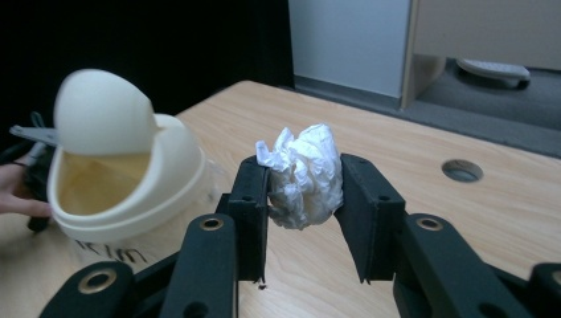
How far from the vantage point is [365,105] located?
1.703 m

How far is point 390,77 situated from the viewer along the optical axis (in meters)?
1.569

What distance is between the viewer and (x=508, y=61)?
3.900ft

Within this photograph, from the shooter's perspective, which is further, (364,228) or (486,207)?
(486,207)

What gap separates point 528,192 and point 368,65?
1.400m

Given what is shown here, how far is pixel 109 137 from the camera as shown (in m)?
0.215

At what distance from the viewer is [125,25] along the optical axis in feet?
3.934

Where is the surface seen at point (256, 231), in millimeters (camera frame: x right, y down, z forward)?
(-6, 19, 75)

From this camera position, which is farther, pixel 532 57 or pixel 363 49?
pixel 363 49

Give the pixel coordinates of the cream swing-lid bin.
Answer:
(132,199)

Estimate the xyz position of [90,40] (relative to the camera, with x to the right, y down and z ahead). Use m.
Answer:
(-0.741, -0.463, 1.118)

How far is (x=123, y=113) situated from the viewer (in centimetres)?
21.3

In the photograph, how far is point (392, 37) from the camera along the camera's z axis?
1446 mm

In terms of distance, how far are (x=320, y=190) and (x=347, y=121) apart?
0.471 metres

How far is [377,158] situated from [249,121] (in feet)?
0.900

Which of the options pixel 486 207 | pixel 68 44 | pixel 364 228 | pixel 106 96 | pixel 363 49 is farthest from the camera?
pixel 363 49

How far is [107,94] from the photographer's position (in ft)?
0.693

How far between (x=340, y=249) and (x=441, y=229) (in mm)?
278
